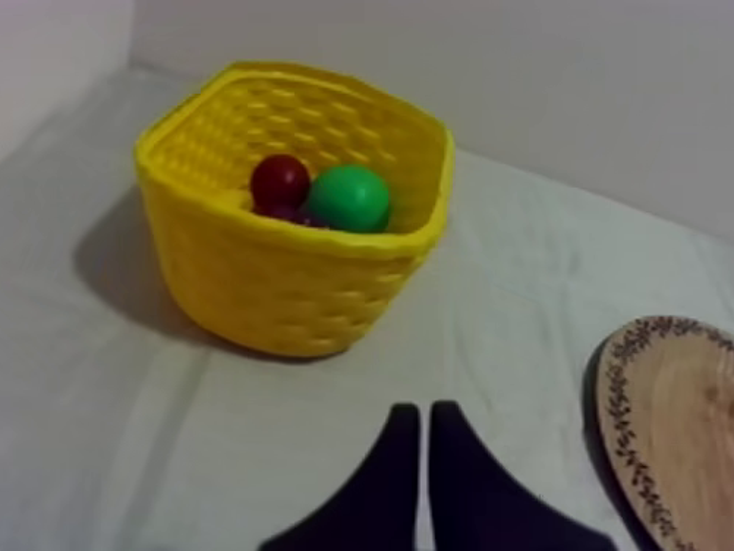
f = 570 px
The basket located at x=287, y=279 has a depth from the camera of twenty-nine centimetres.
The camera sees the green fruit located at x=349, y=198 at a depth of forty-one centimetres.
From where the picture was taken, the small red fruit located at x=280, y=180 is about forty-three centimetres away.
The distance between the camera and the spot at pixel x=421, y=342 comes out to forty-one centimetres.
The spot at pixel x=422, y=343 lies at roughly forty centimetres from the camera.
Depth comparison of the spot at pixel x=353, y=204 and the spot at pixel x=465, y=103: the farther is the spot at pixel x=465, y=103.
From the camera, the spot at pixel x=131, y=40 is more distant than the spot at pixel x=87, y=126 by eleven centimetres.
